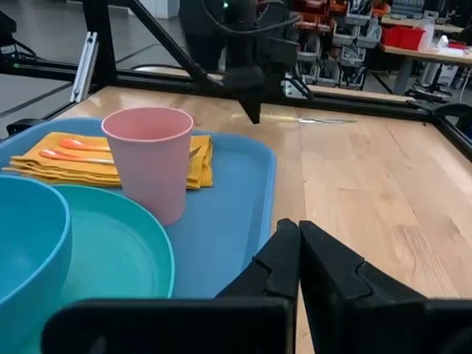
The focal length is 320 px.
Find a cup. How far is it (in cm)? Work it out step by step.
Position in the image: (148, 131)
Endpoints: (139, 202), (149, 107)
Span in pixels = sqrt((149 - 139)^2 + (202 - 107)^2) = 96 px
Real span: about 10.2 cm
Depth = focal length * real span / span in pixels = 320 * 10.2 / 96 = 34.0 cm
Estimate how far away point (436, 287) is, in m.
0.32
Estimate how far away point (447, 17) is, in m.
3.35
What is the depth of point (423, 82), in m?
3.42
